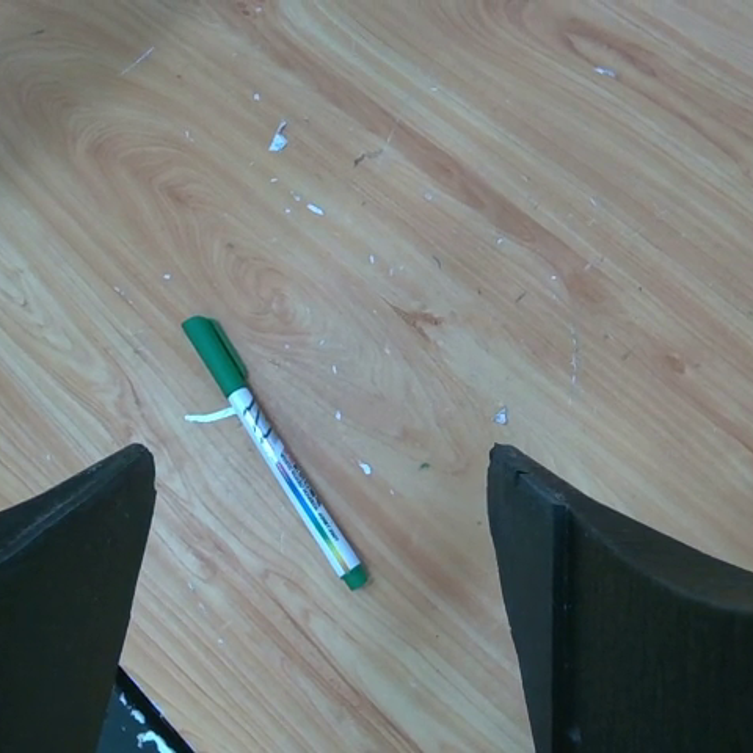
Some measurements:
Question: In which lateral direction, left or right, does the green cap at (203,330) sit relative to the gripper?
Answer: Left.

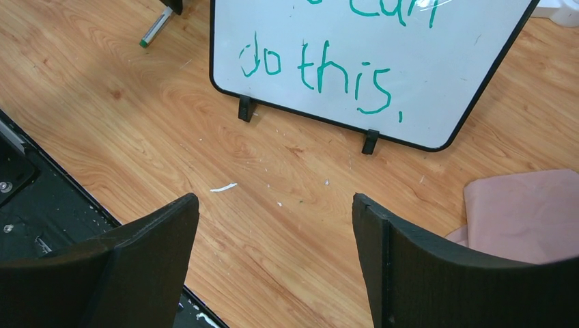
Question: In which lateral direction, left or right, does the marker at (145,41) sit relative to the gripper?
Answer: Left.

